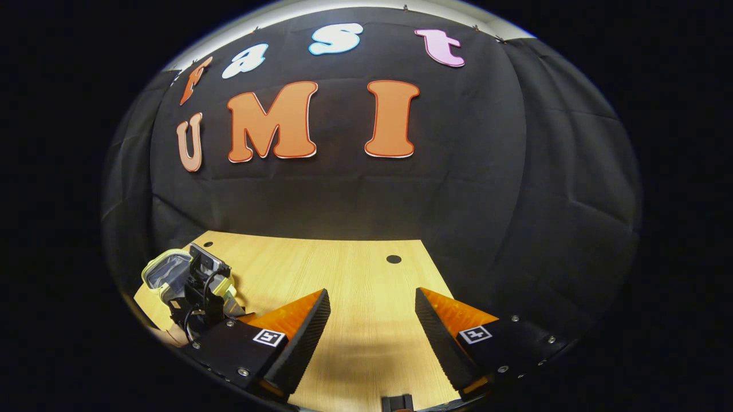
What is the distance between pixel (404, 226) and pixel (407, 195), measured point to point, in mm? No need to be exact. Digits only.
148
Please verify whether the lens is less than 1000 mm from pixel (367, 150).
yes
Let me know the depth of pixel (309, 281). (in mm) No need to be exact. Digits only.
504
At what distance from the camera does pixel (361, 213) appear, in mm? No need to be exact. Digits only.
667
